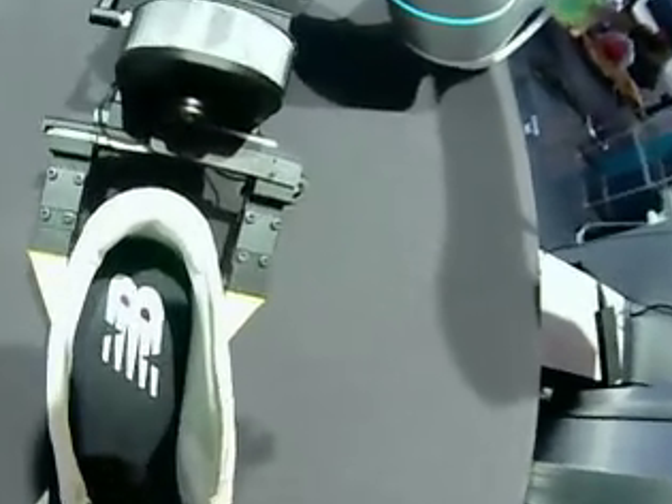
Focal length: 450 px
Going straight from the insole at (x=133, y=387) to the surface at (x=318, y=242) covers 6.5 inches.
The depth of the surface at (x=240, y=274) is 8.8 inches.
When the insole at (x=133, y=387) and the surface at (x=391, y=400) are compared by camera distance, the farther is the surface at (x=391, y=400).
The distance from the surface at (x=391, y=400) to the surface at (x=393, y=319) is 2.3 inches.
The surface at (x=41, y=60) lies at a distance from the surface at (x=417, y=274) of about 12.7 inches.
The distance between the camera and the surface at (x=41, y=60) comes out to 10.1 inches.
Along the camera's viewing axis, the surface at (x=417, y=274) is 13.9 inches out.
